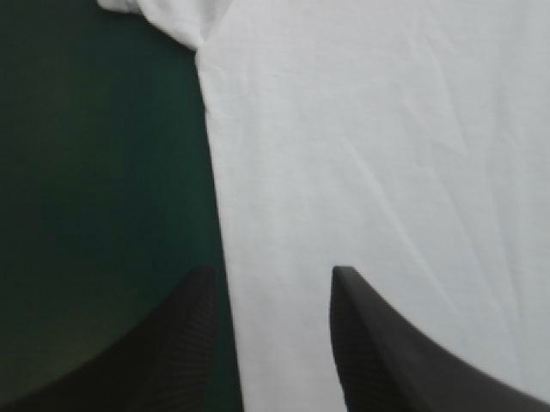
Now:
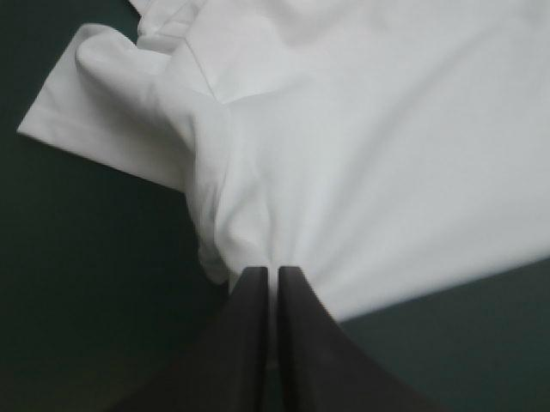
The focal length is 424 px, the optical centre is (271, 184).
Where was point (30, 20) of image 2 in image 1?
out of view
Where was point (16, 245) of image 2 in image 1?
[36, 147]
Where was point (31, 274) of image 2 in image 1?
[46, 181]
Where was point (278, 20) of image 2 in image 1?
out of view
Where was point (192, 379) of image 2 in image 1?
on the gripper
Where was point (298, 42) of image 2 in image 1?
out of view
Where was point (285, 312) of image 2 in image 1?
on the gripper
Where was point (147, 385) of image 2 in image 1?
on the gripper
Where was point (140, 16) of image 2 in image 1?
out of view
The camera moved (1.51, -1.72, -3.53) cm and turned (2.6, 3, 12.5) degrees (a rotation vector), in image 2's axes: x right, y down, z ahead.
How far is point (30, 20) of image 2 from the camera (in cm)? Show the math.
Same point in image 1: out of view, so can't triangulate
Estimated depth ≈ 29.8 cm
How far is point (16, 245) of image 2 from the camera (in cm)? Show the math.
Same point in image 1: (36, 147)
Lens distortion: small
Without the rotation = (36, 147) rotated by (-2.6, -3, -12.5) degrees = (6, 221)
Shift in y = 221 - 245 = -24 px
Pixels from centre = 221 - 184 = 37 px
Depth = (focal length * move down - pixels from centre * move ahead) / shift = (424 * (-1.72) - 37 * (-3.53)) / (-24) = (-729.28 - (-130.61)) / (-24) = -598.67 / (-24) = 24.9 cm
